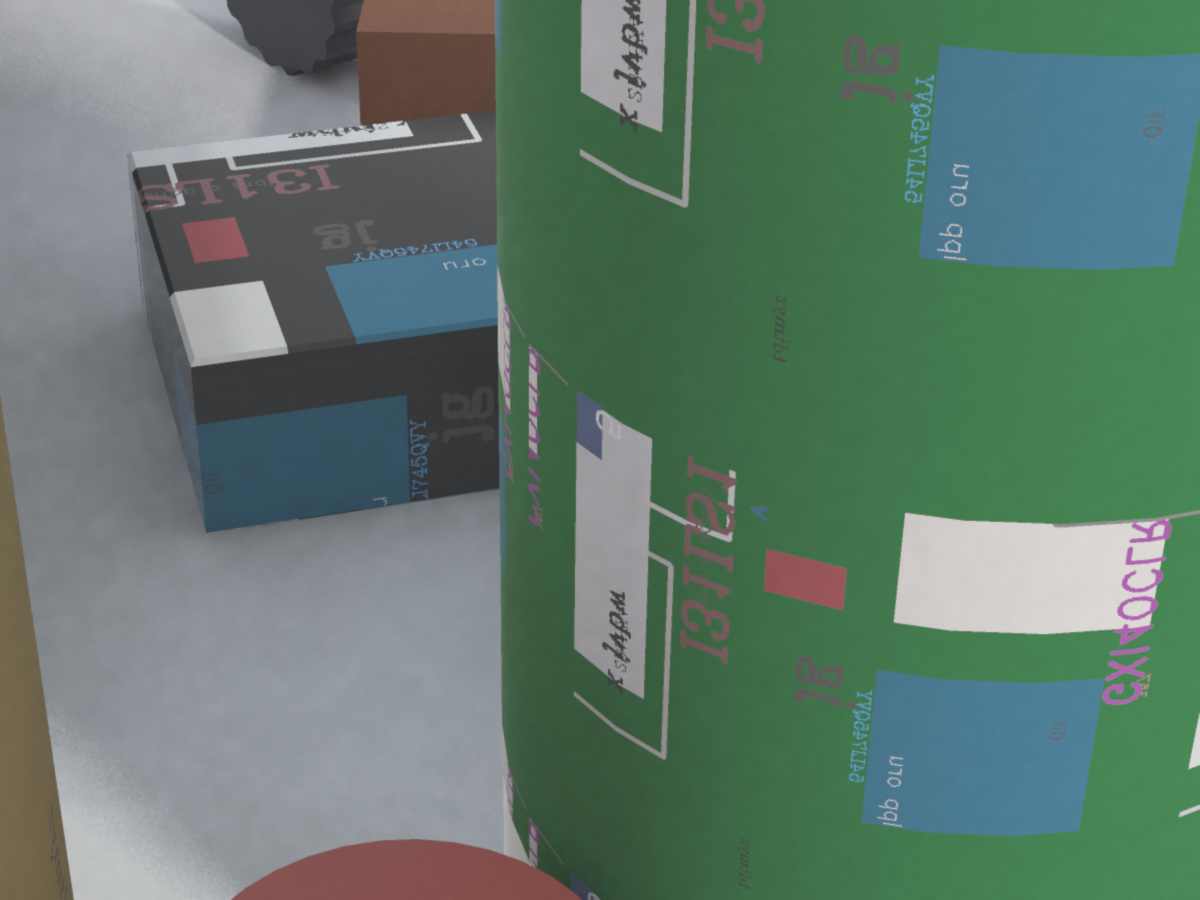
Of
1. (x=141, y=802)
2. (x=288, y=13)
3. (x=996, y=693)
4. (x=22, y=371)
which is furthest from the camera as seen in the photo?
(x=288, y=13)

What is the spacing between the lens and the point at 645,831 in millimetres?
218

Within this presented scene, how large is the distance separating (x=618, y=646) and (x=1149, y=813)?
0.049 m

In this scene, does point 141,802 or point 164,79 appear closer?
point 141,802

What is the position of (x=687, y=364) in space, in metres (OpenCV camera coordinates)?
(0.007, -0.007, 0.189)

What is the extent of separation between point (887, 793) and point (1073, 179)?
0.060 meters

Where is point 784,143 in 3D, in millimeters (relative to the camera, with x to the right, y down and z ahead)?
(14, -23, 173)

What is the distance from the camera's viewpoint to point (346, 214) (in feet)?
1.249

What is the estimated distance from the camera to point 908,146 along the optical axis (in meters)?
0.169

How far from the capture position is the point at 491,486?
36.9 cm

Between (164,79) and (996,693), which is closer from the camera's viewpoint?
(996,693)

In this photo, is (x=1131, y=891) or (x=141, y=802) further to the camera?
(x=141, y=802)

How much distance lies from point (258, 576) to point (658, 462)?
0.540ft

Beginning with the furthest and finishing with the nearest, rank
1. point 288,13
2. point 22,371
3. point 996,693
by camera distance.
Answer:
1. point 288,13
2. point 22,371
3. point 996,693

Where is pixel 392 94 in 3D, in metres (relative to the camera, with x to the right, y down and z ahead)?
(-0.038, -0.065, 0.427)

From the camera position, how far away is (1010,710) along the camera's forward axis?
196 millimetres

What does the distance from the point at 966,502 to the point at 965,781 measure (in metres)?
0.029

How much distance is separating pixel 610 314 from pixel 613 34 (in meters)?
0.025

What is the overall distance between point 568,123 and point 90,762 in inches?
6.17

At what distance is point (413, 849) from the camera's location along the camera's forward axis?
0.750 feet

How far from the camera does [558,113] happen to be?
0.190 metres

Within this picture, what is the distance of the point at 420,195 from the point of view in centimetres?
38.7

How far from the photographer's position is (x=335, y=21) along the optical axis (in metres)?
0.479
